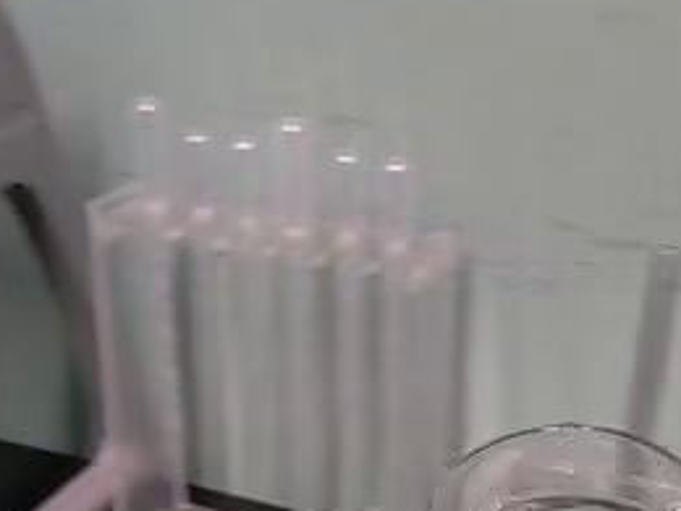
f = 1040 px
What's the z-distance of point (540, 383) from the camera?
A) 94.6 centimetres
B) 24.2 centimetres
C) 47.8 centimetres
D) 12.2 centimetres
C) 47.8 centimetres
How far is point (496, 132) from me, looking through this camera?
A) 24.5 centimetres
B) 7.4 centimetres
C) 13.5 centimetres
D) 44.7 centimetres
D) 44.7 centimetres
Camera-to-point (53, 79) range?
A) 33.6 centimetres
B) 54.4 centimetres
B) 54.4 centimetres
